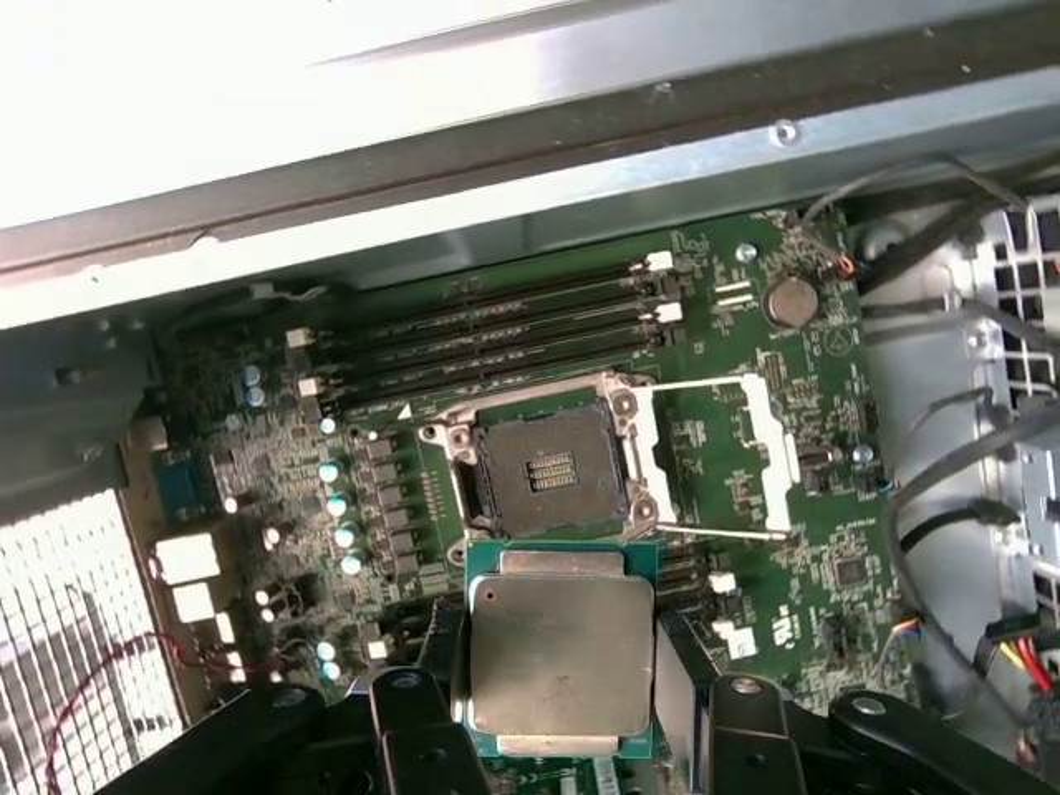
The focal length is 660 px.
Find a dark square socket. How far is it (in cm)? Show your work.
Pixel: (547, 472)
Edge pixels: (478, 487), (617, 458)
Span in the image = √((617 - 478)² + (487 - 458)²) = 142 px
Physical span ≈ 6.1 cm
Distance = focal length × physical span / span in the image = 660 × 6.1 / 142 = 28.4 cm
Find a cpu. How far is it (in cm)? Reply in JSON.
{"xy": [558, 656], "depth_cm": 15.0}
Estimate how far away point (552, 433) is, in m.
0.282
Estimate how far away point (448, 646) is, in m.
0.130
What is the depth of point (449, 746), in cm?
8.9
